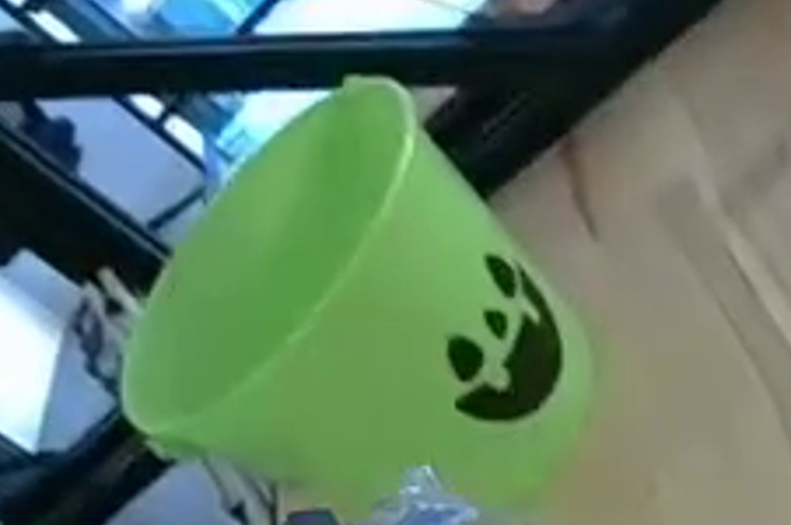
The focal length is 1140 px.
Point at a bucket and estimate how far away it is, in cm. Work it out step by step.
Location: (355, 348)
Edges: (221, 454), (509, 238)
Apparent span = √((509 - 221)² + (454 - 238)²) = 360 px
Real span ≈ 11.9 cm
Depth = focal length × real span / apparent span = 1140 × 11.9 / 360 = 37.7 cm
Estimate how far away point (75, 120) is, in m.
0.587
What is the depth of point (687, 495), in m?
0.340
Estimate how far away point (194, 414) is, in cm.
35.6
